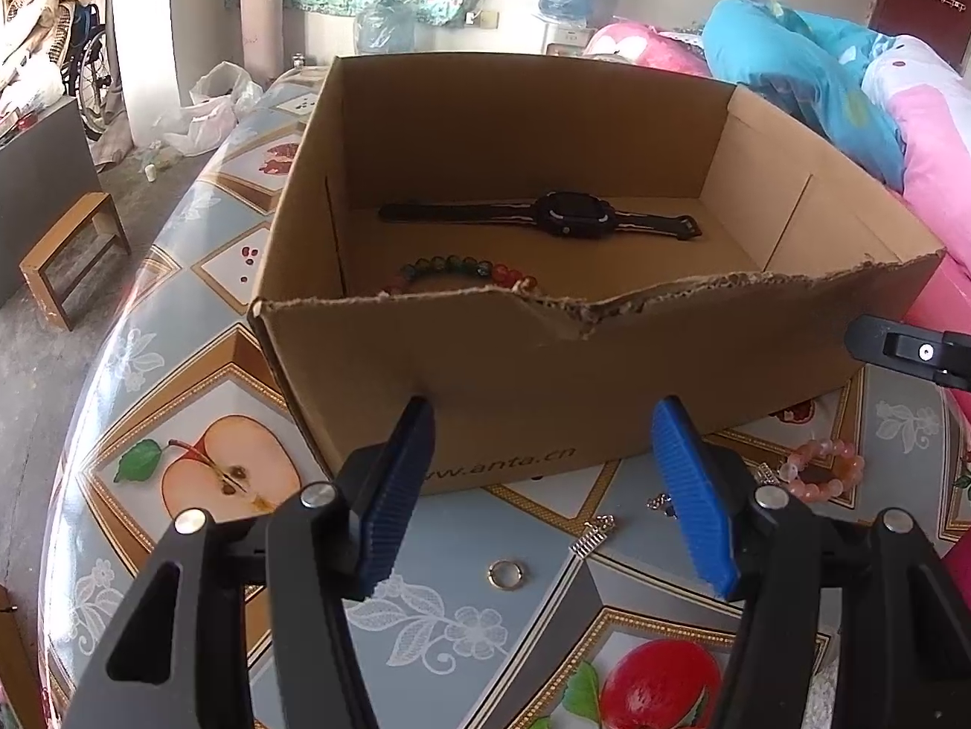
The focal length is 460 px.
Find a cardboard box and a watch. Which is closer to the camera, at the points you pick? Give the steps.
Cardboard box: pixel (734, 321), depth ≈ 13.6 cm
Watch: pixel (560, 213), depth ≈ 30.8 cm
Comparison: 13.6 < 30.8
Closer: cardboard box
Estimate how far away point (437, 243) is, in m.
0.29
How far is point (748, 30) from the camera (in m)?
0.49
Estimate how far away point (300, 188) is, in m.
0.13
